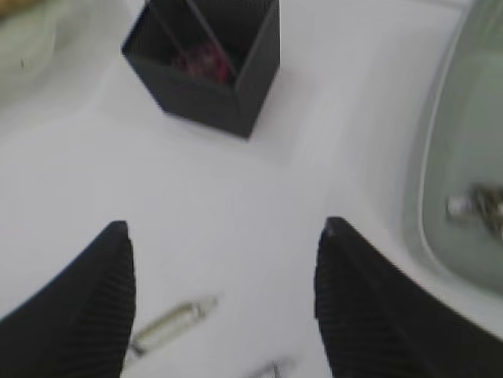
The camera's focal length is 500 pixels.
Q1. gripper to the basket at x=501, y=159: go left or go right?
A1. right

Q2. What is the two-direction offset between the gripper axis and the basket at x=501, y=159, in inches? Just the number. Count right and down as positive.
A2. [7.5, 3.4]

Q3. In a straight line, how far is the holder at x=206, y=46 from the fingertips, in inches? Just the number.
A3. 9.8

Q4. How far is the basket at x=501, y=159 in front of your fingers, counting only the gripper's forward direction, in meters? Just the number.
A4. 0.195

